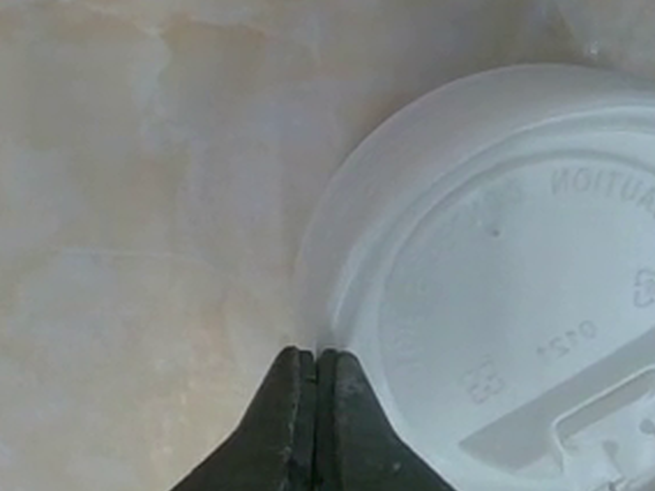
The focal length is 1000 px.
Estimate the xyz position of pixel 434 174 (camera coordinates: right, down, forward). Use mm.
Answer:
(15, -10, 143)

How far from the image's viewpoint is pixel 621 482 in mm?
169

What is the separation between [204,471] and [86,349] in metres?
0.11

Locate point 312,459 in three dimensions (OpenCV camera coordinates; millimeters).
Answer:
(-2, 22, 102)

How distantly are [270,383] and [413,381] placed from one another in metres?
0.04

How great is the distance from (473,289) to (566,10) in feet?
0.22

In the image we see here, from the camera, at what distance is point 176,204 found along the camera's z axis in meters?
0.19

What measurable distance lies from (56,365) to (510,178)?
0.10 metres

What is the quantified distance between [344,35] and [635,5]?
56mm

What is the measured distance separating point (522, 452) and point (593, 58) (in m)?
0.08

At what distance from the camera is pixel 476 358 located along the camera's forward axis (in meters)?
0.16

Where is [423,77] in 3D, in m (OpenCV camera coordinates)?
(0.018, -0.032, 0.189)

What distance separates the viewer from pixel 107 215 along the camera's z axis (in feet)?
0.63

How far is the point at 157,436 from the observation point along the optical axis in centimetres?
20.8

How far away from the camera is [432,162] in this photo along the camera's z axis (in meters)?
0.15

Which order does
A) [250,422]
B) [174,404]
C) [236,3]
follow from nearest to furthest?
[250,422]
[236,3]
[174,404]

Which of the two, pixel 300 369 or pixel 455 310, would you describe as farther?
pixel 455 310

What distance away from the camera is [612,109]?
13.9 centimetres

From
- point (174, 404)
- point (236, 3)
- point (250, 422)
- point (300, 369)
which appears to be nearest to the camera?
point (250, 422)

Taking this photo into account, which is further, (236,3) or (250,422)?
(236,3)

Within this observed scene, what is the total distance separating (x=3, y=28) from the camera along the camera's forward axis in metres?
0.18

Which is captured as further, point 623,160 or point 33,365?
point 33,365

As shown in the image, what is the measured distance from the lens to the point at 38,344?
198 mm
